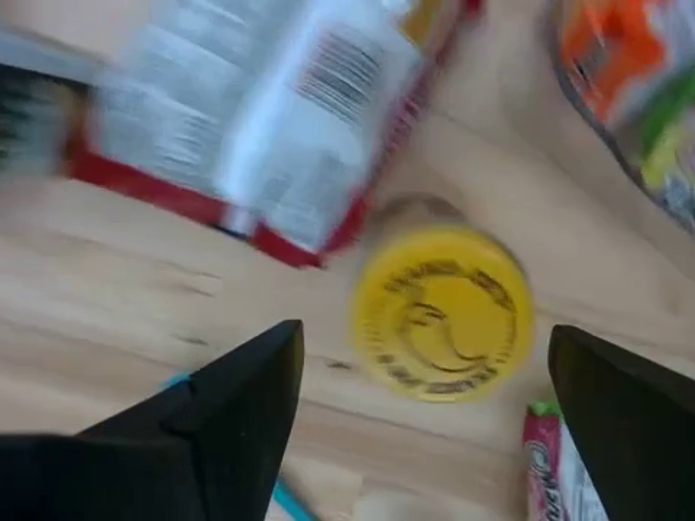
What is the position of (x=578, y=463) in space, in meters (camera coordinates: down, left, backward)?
(0.095, -0.108, -0.210)

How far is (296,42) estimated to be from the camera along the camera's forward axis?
165mm

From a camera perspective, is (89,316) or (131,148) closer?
(131,148)

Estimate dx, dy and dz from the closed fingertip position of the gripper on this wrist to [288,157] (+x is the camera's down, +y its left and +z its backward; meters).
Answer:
(-0.055, 0.040, -0.059)

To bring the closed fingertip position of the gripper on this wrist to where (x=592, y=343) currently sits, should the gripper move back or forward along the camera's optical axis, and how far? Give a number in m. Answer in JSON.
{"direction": "back", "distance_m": 0.021}

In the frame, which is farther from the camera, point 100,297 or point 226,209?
point 100,297

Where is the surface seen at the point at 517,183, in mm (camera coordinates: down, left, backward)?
(-37, -81, -217)

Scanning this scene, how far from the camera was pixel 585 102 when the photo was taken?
0.484 feet

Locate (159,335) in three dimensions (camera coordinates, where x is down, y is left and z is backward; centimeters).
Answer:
(3.9, 9.6, -25.1)

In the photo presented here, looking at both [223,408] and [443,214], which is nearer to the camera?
[223,408]

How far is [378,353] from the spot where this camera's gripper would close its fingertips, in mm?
21

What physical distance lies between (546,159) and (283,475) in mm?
215

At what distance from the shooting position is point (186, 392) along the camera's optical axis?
72 mm

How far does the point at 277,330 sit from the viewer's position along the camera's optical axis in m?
0.10

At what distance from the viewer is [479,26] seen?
8.04 inches

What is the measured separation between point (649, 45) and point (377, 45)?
91 mm

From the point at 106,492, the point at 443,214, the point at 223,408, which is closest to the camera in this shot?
the point at 106,492

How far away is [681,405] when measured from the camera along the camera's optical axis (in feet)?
0.20

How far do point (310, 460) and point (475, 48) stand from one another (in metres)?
0.23

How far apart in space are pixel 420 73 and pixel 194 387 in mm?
151

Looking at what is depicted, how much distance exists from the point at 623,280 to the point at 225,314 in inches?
7.89

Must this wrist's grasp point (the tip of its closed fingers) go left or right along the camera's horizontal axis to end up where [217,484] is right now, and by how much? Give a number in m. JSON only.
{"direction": "left", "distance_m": 0.037}

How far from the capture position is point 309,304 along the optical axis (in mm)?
240

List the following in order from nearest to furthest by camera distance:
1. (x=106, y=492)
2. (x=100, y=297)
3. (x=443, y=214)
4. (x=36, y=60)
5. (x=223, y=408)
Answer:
1. (x=106, y=492)
2. (x=223, y=408)
3. (x=36, y=60)
4. (x=443, y=214)
5. (x=100, y=297)

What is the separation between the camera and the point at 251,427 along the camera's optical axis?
0.251ft

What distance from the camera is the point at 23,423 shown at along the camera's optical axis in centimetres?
27.0

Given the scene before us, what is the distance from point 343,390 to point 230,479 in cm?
18.2
